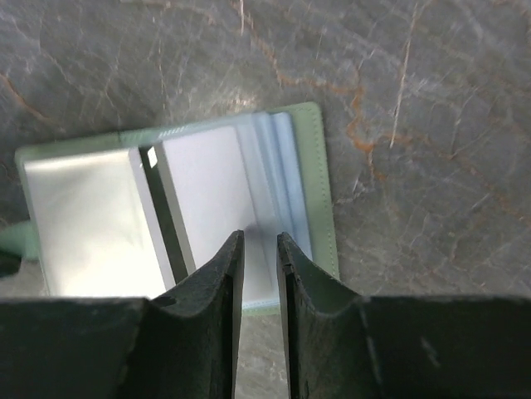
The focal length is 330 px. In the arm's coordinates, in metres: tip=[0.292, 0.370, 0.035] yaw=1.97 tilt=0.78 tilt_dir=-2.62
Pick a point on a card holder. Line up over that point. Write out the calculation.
Card holder: at (320, 166)
Where the gripper would land: (262, 233)
Gap right in the image ≈ 0.029 m
Gap up in the image ≈ 0.032 m
Image right, in the arm's axes = (cos(yaw), sin(yaw)) = (cos(1.97), sin(1.97)) = (-0.389, 0.921)
Image up, in the arm's axes = (-sin(yaw), cos(yaw)) = (-0.921, -0.389)
Move = gap right * image right + gap up * image up = 0.029 * (-0.389, 0.921) + 0.032 * (-0.921, -0.389) = (-0.041, 0.014) m
Goal = tip + move = (0.292, 0.370) + (-0.041, 0.014) = (0.251, 0.384) m
Length of the move = sqrt((-0.041)^2 + 0.014^2) = 0.043 m
Lined up before the move (within 0.02 m)? 0.043 >= 0.02, so no
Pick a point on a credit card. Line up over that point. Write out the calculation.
Credit card: at (170, 212)
Where the gripper would land: (262, 233)
Gap right in the image ≈ -0.045 m
Gap up in the image ≈ 0.011 m
Image right, in the arm's axes = (cos(yaw), sin(yaw)) = (cos(1.97), sin(1.97)) = (-0.389, 0.921)
Image up, in the arm's axes = (-sin(yaw), cos(yaw)) = (-0.921, -0.389)
Move = gap right * image right + gap up * image up = -0.045 * (-0.389, 0.921) + 0.011 * (-0.921, -0.389) = (0.007, -0.046) m
Goal = tip + move = (0.292, 0.370) + (0.007, -0.046) = (0.299, 0.324) m
Length of the move = sqrt(0.007^2 + (-0.046)^2) = 0.047 m
Lined up before the move (within 0.02 m)? 0.047 >= 0.02, so no
